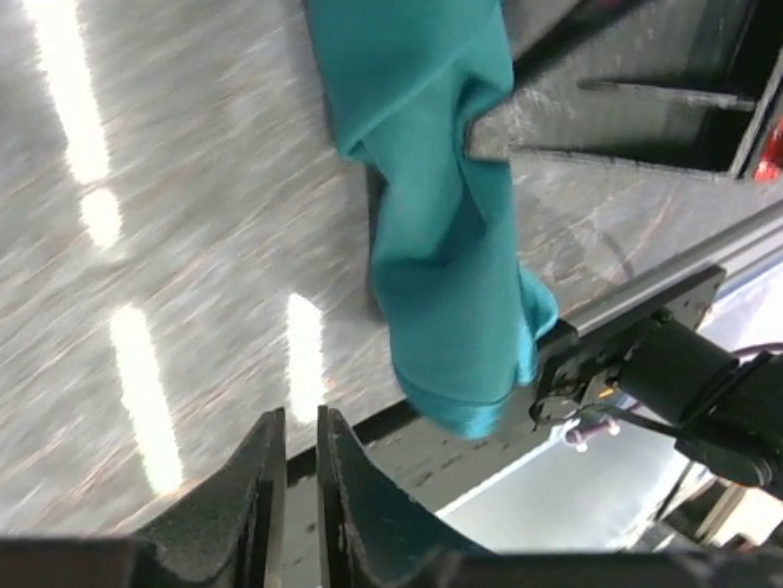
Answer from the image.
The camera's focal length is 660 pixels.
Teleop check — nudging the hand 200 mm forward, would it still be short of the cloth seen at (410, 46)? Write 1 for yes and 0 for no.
0

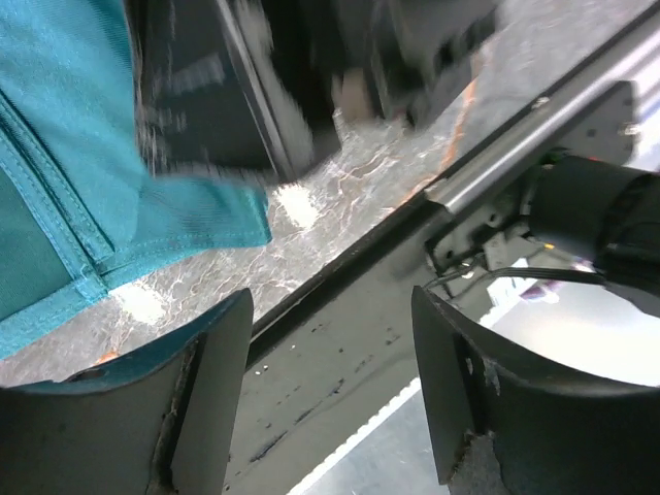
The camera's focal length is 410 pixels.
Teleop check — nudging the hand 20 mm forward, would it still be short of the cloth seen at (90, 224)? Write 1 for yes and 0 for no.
1

